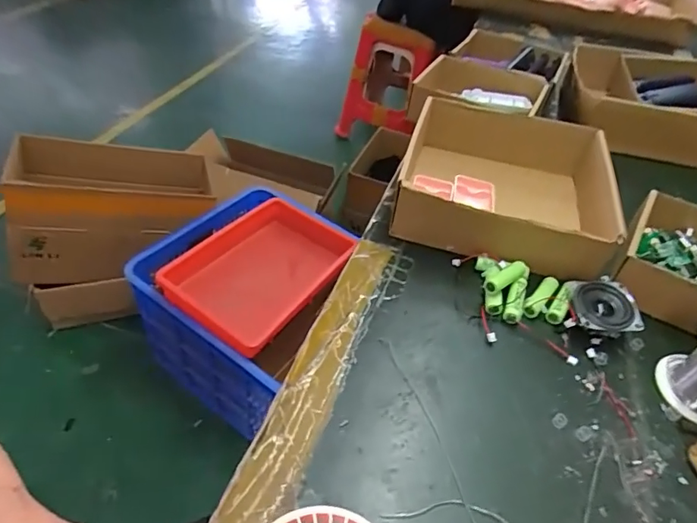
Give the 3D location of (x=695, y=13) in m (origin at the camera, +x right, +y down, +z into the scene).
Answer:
(0.790, -0.564, 1.078)

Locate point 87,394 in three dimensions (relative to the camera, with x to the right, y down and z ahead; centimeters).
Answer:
(-56.7, 28.9, 102.9)

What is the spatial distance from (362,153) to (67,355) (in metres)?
0.944

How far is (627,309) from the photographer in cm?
40.8

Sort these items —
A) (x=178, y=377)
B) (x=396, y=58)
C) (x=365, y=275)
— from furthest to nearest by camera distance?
1. (x=396, y=58)
2. (x=178, y=377)
3. (x=365, y=275)

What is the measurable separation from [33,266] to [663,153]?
1.162m

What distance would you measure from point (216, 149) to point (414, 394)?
3.381ft

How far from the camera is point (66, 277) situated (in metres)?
1.041

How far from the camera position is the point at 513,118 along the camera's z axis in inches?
22.58

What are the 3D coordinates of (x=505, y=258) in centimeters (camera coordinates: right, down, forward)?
(15.1, -0.3, 45.3)

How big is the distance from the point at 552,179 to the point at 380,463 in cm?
42.2

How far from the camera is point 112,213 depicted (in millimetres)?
994

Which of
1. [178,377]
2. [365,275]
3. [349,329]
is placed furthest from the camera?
[178,377]

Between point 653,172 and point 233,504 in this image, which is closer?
point 233,504

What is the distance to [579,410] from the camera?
36.6 centimetres

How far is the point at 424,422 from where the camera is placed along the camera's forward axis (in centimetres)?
35.3

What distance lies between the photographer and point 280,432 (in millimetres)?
335

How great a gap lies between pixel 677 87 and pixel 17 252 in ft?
3.908

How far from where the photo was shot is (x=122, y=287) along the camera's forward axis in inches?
42.96

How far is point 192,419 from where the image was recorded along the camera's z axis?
1.011 meters

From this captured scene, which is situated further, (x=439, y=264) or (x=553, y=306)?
(x=439, y=264)

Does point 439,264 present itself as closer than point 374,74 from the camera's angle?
Yes

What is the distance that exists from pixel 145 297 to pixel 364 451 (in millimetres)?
706
